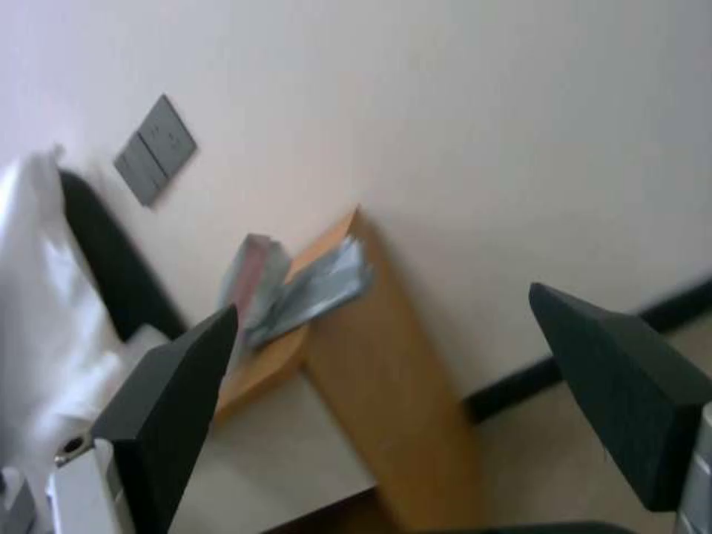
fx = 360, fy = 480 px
Work out how far point 286,59 is from the camera's viewpoint.
60.3 cm or so.
Point 14,417 is how far from the camera?
Around 60.7 cm.
What's the straight distance from point 534,136 over to point 14,417?
roughly 93.5 cm
So how far away from us is point 534,136 in this picture?
It's about 57.5 cm away.
Figure out whether point 418,76 or point 360,394 is nearer the camera.
Point 360,394 is the nearer one.
Estimate how far from the lens point 121,200 is.
I'd say 75.6 cm.
Give the depth of point 460,413 relative to the camera.
Its depth is about 74.9 cm.
Please estimate how far point 286,59 lies from point 460,413.
roughly 61.0 cm
